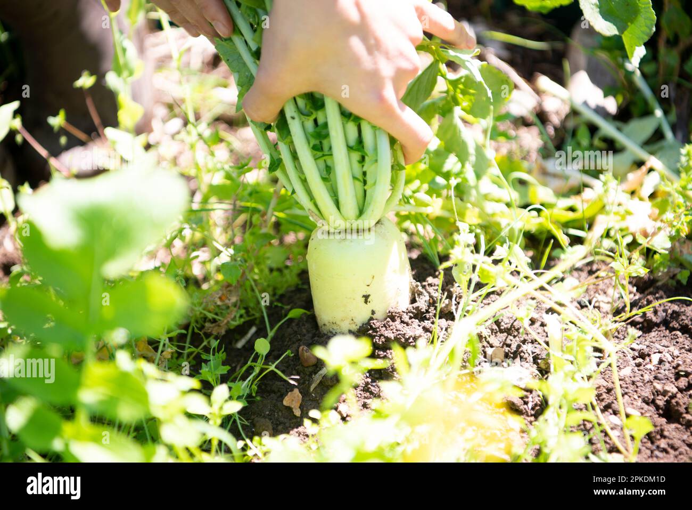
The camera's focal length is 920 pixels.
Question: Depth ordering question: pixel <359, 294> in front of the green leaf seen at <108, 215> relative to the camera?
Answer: no

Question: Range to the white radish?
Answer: 70.3 centimeters

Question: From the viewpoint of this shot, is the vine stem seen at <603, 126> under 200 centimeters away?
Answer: yes

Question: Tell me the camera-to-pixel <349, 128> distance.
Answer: 67.0 centimeters

